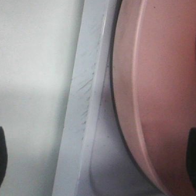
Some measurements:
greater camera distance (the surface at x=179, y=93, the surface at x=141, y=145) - the surface at x=179, y=93
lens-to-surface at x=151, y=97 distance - 7.2 inches
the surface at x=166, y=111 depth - 7.6 inches
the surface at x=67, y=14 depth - 7.6 inches
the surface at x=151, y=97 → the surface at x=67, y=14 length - 3.5 inches
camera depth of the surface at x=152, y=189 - 8.5 inches
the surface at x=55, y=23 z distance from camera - 7.5 inches
